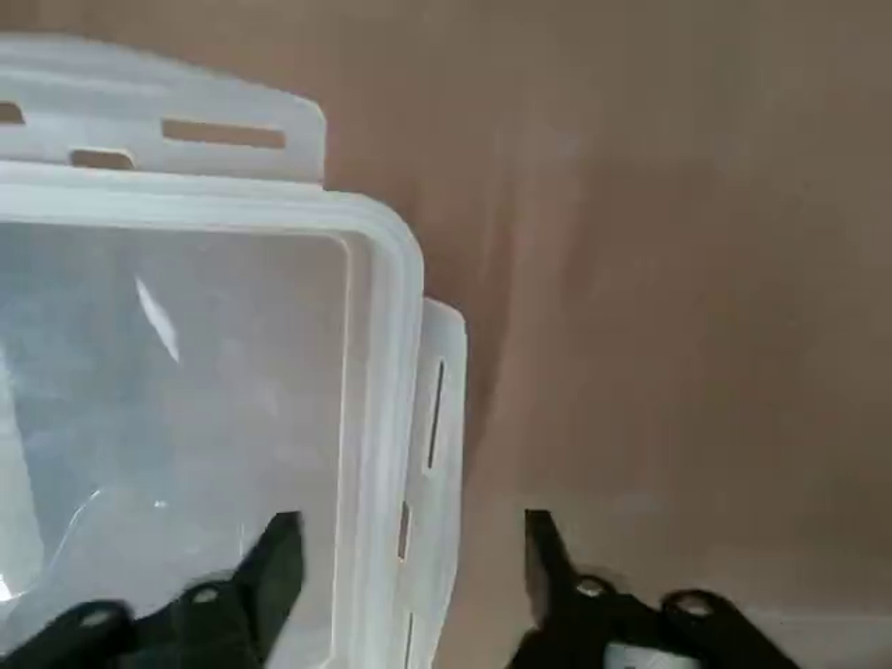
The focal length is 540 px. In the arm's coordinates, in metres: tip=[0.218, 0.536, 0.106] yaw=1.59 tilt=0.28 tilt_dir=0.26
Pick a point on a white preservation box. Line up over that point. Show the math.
White preservation box: at (227, 356)
Where the gripper would land: (415, 435)
Gap right in the picture ~ -0.081 m
Gap up in the picture ~ 0.015 m
Picture right, in the arm's axes = (cos(yaw), sin(yaw)) = (cos(1.59), sin(1.59)) = (-0.019, 1.000)
Picture up, in the arm's axes = (-sin(yaw), cos(yaw)) = (-1.000, -0.019)
Move = gap right * picture right + gap up * picture up = -0.081 * (-0.019, 1.000) + 0.015 * (-1.000, -0.019) = (-0.013, -0.081) m
Goal = tip + move = (0.218, 0.536) + (-0.013, -0.081) = (0.205, 0.455) m
Length of the move = sqrt((-0.013)**2 + (-0.081)**2) = 0.082 m
Already lined up (within 0.02 m)? 0.082 >= 0.02, so no
